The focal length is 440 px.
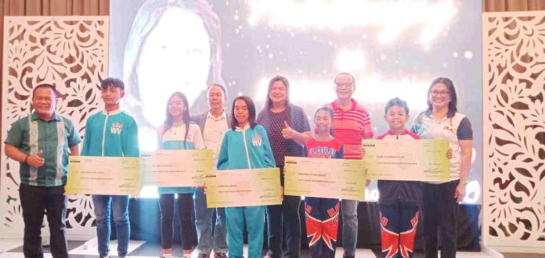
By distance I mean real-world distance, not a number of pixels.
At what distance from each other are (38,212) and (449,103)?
303 cm

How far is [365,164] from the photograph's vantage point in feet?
10.3

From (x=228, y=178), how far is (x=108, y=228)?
3.40 ft

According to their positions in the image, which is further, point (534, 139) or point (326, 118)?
point (534, 139)

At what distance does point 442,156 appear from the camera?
303 centimetres

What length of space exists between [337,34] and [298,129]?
4.67 ft

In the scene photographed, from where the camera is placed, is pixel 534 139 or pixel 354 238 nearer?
pixel 354 238

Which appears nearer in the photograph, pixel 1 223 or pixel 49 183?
pixel 49 183

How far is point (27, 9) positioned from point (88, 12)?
685 mm

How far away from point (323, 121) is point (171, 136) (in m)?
1.21

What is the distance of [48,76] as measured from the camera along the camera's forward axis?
4.36 metres

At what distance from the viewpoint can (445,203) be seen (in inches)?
120

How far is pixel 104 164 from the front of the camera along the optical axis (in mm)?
3285

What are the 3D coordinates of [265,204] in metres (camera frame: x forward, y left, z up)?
(3.17, 0.05, -0.54)

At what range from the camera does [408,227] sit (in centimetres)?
303

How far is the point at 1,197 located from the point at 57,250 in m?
1.64

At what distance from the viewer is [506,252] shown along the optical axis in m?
3.99

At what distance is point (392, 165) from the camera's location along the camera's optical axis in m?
3.09

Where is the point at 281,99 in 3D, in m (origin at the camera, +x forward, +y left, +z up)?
(3.41, -0.07, 0.22)

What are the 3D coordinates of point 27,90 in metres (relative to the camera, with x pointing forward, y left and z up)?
(4.38, 2.43, 0.38)

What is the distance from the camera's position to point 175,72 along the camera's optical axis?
14.7 ft
